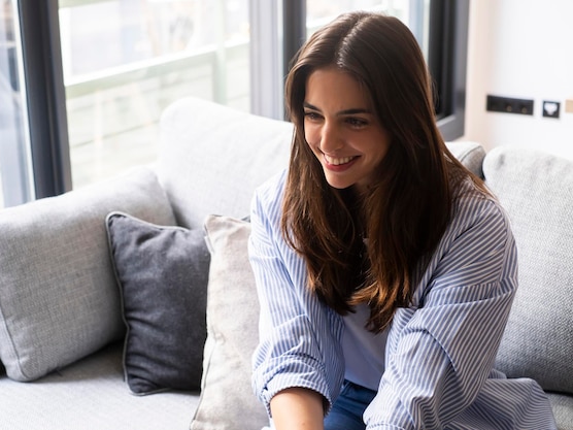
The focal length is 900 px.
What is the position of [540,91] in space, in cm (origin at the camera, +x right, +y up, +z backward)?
(103, 50, -366)

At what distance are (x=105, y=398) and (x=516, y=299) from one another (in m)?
0.83

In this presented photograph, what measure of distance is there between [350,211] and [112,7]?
1.27 metres

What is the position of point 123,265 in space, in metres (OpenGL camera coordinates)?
(-0.35, -0.11, -1.91)

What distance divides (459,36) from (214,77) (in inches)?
52.1

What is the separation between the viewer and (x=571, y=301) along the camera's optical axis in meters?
1.66

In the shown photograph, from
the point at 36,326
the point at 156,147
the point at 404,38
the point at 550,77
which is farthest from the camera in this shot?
the point at 550,77

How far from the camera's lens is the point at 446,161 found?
143 centimetres

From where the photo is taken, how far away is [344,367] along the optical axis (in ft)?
5.09

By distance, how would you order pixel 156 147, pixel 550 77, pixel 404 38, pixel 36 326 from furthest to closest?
pixel 550 77, pixel 156 147, pixel 36 326, pixel 404 38

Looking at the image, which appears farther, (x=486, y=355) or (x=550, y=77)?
(x=550, y=77)

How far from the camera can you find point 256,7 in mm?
2915

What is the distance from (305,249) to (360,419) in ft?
1.01

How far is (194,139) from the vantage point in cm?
213

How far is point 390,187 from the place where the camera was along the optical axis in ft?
4.63

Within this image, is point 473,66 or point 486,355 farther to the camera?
point 473,66

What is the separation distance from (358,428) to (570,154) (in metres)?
2.44

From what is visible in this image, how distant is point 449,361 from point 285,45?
1.75 meters

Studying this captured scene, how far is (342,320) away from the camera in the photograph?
1.53 meters

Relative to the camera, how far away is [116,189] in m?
2.06

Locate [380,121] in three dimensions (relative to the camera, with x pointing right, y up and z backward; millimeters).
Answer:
(141, 140, -1342)

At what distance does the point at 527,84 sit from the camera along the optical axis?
3.69 metres

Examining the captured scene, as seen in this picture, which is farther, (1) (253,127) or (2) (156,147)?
(2) (156,147)
